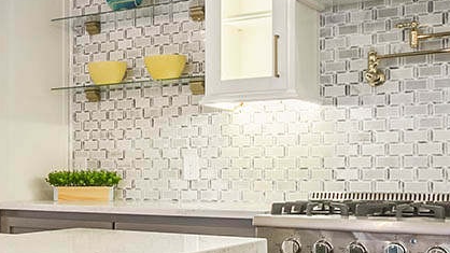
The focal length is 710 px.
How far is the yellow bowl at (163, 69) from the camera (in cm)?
357.2
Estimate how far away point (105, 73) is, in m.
3.756
